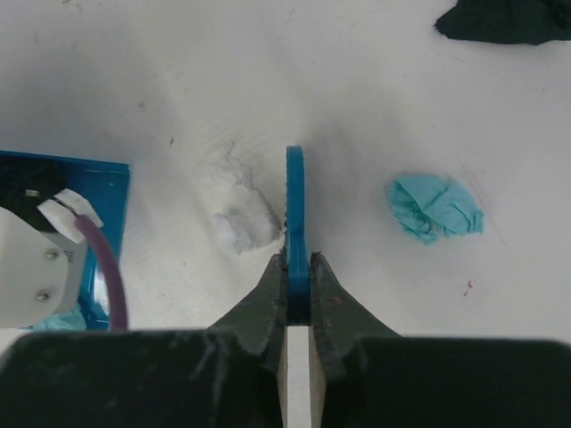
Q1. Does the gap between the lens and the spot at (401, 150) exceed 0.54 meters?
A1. no

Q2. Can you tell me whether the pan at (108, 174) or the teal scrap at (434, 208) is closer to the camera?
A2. the teal scrap

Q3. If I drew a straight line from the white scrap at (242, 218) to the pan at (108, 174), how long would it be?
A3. 0.104 meters

